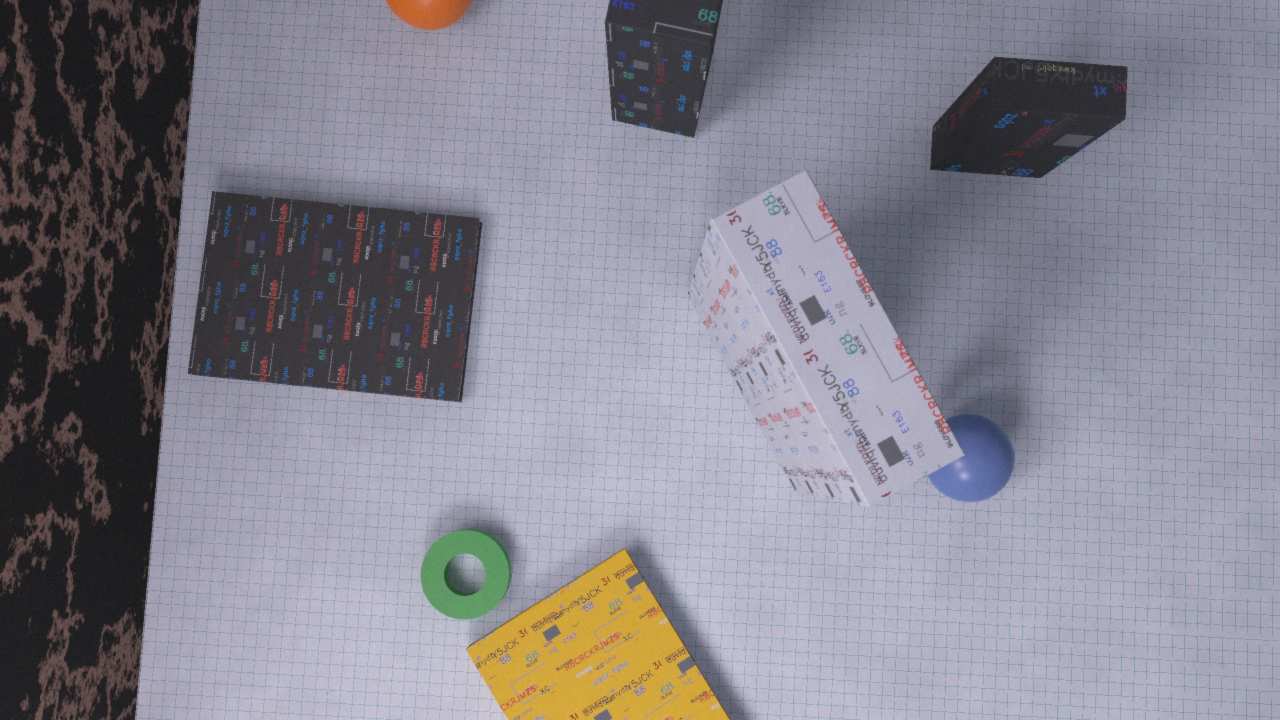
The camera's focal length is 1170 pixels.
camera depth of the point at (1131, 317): 925 millimetres
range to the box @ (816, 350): 624 millimetres
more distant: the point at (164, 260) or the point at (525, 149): The point at (164, 260)
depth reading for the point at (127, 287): 1185 millimetres
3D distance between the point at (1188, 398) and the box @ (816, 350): 450 millimetres
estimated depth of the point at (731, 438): 916 millimetres
